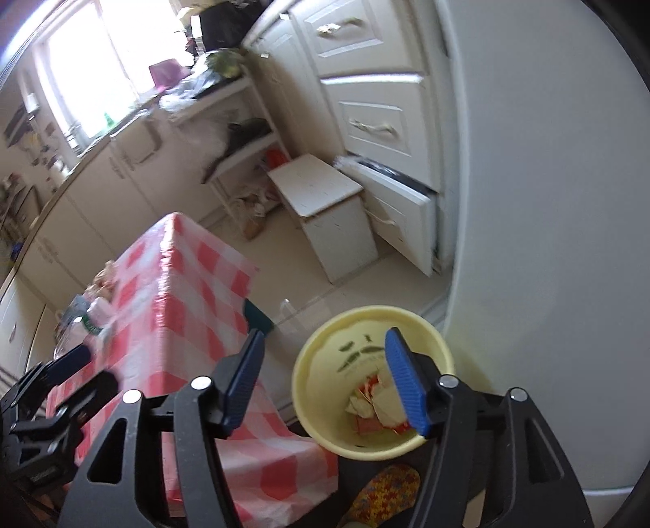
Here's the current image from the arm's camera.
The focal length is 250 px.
Prompt: Let me know the depth of the yellow bin at (372, 385). A rough figure will do. Spell it out.
Response: four hundred eighty-nine millimetres

Prompt: What's the distance to the checked desk at (195, 284) from the camera position? A rough figure will do. Spell it out.
Response: three hundred fifty-four millimetres

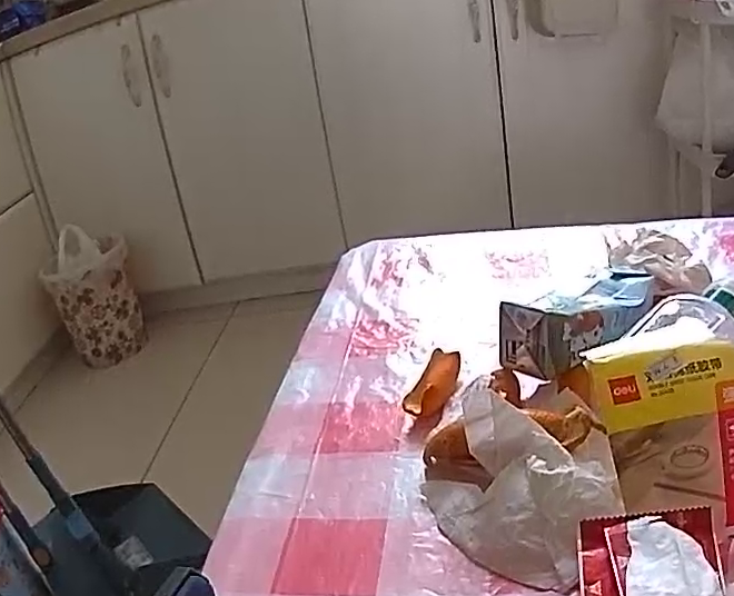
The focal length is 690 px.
Prompt: Let me know the depth of the spot at pixel (295, 149). A rough figure will do. Spell it out.
Response: one thousand four hundred fifty-one millimetres

Prompt: What's the distance to the white bag at (527, 495) from the camera position? A rough figure will do. Spell it out.
Response: three hundred twenty-six millimetres

